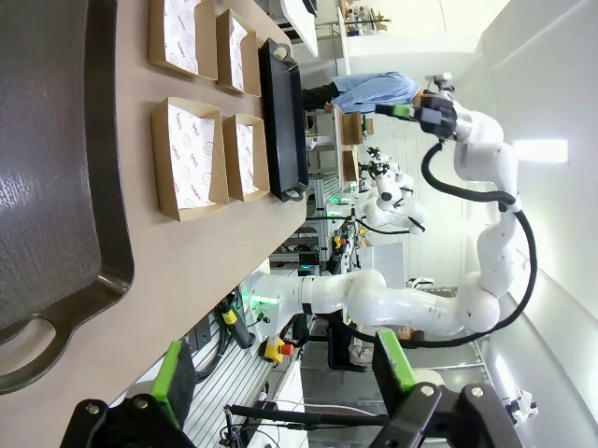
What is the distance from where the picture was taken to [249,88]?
655mm

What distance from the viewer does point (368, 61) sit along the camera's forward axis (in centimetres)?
392.2

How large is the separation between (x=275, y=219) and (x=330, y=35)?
12.752 ft

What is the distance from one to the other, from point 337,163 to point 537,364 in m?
2.579

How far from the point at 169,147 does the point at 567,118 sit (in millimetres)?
2984

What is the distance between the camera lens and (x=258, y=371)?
101.9 cm

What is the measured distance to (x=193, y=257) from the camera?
45.8cm

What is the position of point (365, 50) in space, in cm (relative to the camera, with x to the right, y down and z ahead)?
(93.7, -231.2, 386.5)

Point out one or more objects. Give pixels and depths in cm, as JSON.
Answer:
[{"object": "brown tray", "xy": [56, 186], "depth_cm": 23.3}]

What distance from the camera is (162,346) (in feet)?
1.216

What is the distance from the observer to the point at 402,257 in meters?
2.641

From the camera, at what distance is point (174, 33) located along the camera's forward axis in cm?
38.9

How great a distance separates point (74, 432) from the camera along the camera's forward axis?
67 millimetres

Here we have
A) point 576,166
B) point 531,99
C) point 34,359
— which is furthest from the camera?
point 531,99

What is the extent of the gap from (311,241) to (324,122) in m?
1.027

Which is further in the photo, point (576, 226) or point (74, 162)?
point (576, 226)

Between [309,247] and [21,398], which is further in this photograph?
[309,247]

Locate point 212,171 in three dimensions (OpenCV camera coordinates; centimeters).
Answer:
(-11.8, -8.8, 48.5)
